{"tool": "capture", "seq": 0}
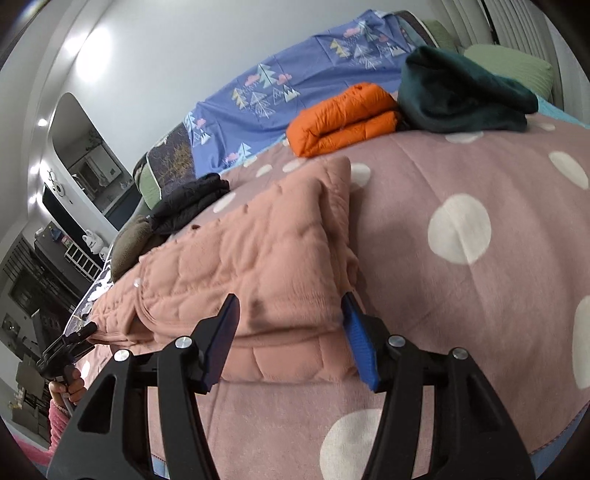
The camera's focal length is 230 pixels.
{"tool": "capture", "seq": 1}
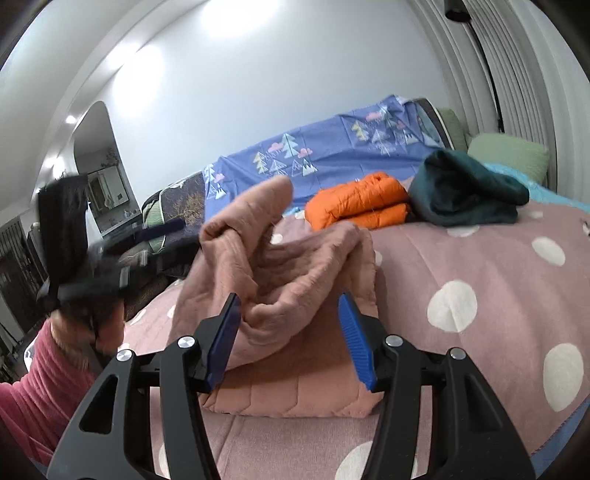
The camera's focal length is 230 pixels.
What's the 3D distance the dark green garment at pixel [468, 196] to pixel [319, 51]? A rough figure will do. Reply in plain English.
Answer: roughly 140 cm
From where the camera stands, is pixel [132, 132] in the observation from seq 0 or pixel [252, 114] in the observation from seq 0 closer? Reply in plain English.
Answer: Pixel [252, 114] in the observation from seq 0, it seems.
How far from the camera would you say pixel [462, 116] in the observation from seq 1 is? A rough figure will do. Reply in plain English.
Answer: Approximately 99 cm.
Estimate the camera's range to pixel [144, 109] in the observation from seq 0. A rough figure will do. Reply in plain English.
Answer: It's 124 cm away.
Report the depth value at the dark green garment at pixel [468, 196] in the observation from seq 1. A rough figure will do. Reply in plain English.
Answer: It's about 32 cm away.
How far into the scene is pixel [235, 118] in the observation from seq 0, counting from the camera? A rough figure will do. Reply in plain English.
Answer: 110 cm, roughly.
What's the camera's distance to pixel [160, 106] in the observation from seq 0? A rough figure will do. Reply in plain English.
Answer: It's 122 cm away.
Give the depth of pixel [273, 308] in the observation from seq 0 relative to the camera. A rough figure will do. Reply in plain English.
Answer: Looks like 12 cm.
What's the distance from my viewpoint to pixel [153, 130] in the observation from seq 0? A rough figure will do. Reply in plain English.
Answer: Depth: 135 cm.
